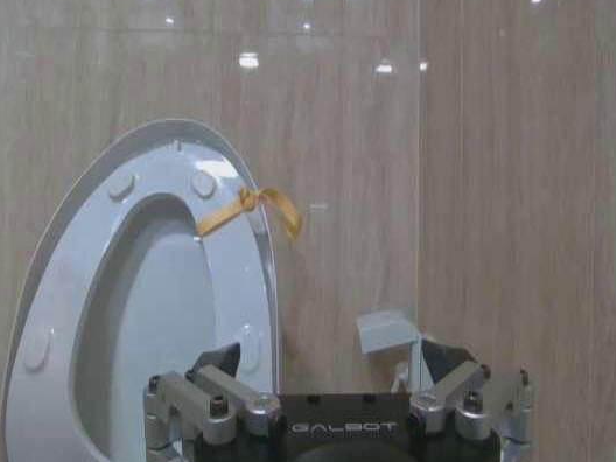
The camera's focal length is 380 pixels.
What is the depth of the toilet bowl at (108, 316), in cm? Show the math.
True span: about 38.0 cm
Opposite edges: (16, 316), (275, 316)
Apparent span = 275 - 16 = 259 px
Depth = focal length * true span / apparent span = 380 * 38.0 / 259 = 55.8 cm
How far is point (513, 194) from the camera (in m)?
0.43
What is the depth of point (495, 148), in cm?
48.7
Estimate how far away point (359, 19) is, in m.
0.87
